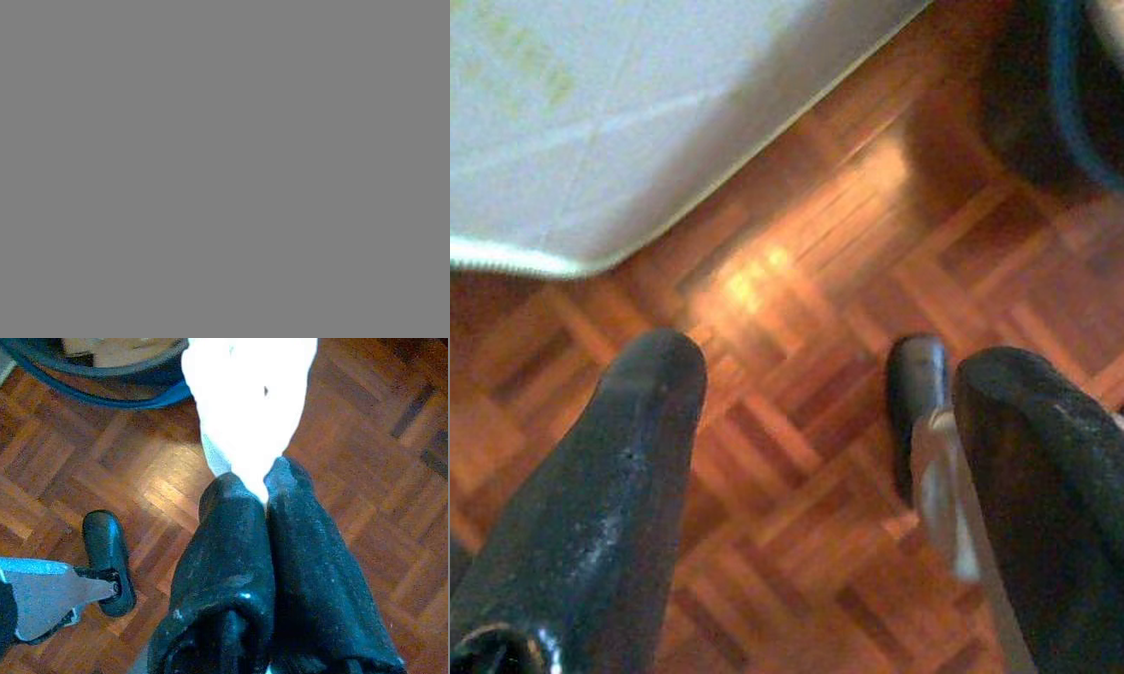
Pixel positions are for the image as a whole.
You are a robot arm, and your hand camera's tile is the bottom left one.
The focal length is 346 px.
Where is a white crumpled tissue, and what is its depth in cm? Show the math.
Location: (251, 382)
Opposite edges: (185, 380), (303, 407)
Size in pixels = sqrt((303 - 185)^2 + (407 - 380)^2) = 121 px
Physical size: about 3.3 cm
Depth = focal length * physical size / size in pixels = 346 * 3.3 / 121 = 9.4 cm
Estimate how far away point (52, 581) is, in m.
0.380
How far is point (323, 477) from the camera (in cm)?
62.9
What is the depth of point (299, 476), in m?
0.085
